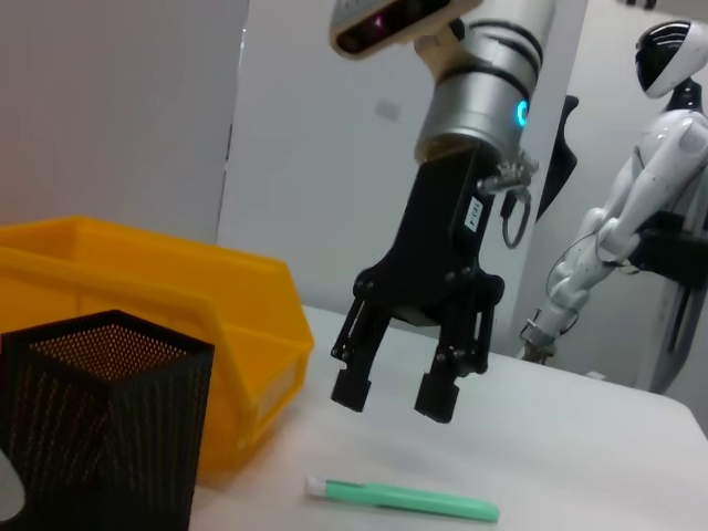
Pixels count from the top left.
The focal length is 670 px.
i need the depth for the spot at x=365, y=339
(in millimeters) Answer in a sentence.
Relative to the camera, the spot at x=365, y=339 sits at a depth of 438 millimeters.
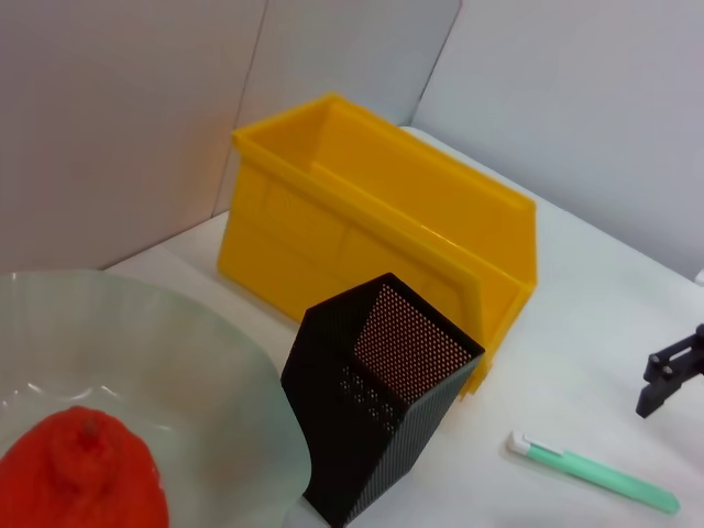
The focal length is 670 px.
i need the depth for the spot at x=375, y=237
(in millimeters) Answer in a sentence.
Relative to the camera, the spot at x=375, y=237 sits at a depth of 414 millimeters.
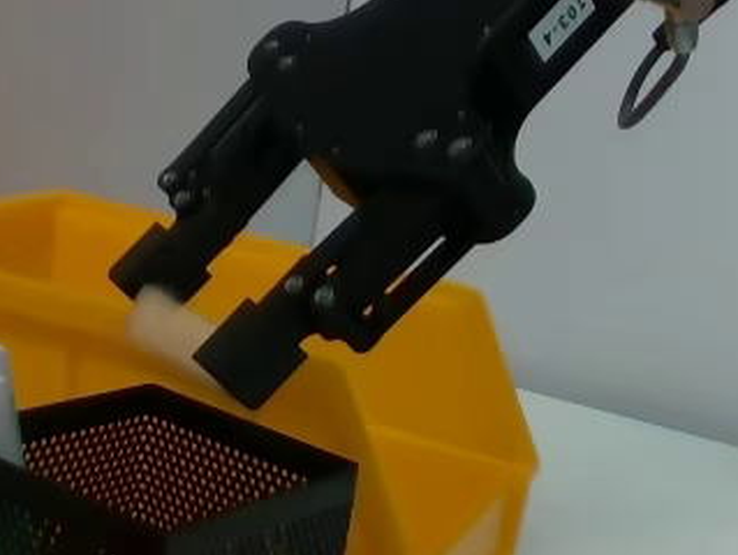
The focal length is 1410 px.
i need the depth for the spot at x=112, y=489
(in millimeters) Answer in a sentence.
Relative to the camera, the spot at x=112, y=489 sits at a depth of 373 millimeters.
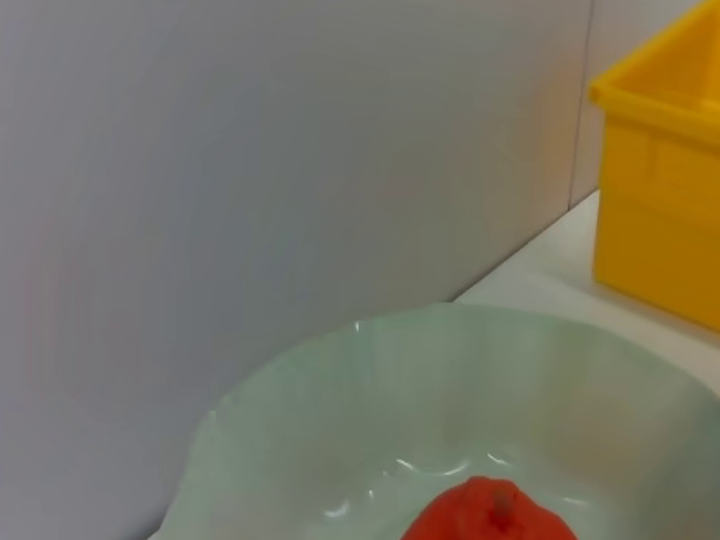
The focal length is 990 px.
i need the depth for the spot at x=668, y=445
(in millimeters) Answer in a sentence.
Relative to the camera, the spot at x=668, y=445 sits at a depth of 381 millimeters.
